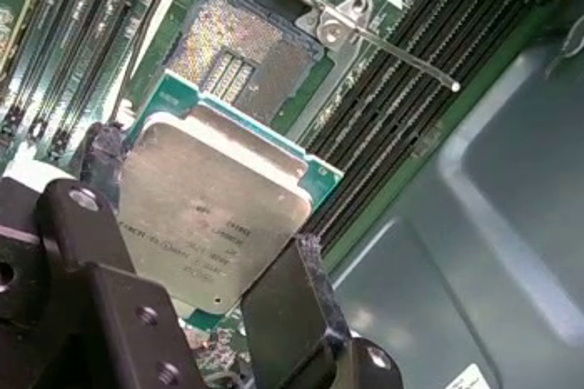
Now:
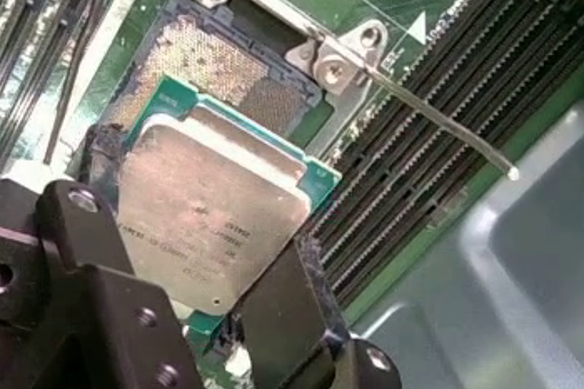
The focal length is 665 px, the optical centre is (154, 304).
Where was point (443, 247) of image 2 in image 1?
[425, 171]
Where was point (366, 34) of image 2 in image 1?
[356, 3]
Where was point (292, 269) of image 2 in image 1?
on the gripper
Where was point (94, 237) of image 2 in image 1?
on the gripper
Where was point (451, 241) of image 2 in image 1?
[432, 165]
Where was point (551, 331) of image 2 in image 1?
[503, 218]
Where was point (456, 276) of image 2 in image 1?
[436, 192]
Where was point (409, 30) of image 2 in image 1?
out of view
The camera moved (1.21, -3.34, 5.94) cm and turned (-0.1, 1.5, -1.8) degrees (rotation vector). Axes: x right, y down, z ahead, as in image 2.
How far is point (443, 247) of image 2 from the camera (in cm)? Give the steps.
Match in image 1: (425, 171)
Lens distortion: small
Without the rotation = (425, 171) rotated by (0.1, -1.5, 1.8) degrees = (409, 179)
Parallax in y = 179 - 247 = -68 px
Pixels from centre = 179 - 304 = -125 px
Depth = (focal length * move down - pixels from centre * move ahead) / parallax = (665 * (-3.34) - (-125) * 5.94) / (-68) = (-2221.1 - (-742.5)) / (-68) = -1478.6 / (-68) = 21.7 cm
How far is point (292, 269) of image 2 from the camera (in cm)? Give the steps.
Match in image 1: it moves with the camera, so can't triangulate
Estimated depth ~ 15.1 cm
